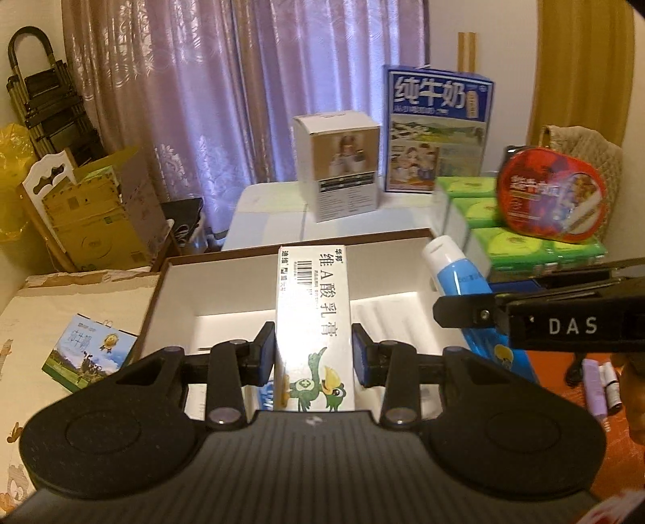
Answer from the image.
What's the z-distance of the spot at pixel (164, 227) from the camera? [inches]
approx. 47.3 inches
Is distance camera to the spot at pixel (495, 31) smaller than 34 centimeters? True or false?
false
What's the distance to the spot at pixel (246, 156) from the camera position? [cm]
approx. 152.6 centimeters
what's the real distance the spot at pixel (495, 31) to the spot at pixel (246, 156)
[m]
approx. 1.315 meters
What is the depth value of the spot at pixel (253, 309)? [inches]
approx. 16.9 inches
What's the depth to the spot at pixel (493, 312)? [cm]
approx. 12.5 centimeters
